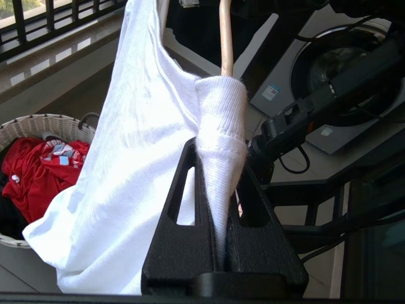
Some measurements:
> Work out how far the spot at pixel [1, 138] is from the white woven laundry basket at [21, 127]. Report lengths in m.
0.058 m
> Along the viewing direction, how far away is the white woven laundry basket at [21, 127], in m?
0.738 m
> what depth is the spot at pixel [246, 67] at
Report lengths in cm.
155.8 cm
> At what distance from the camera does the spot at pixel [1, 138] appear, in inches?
27.8 in
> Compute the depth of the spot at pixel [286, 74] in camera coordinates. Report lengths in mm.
1479 mm
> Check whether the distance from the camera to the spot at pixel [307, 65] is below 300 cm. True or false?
true
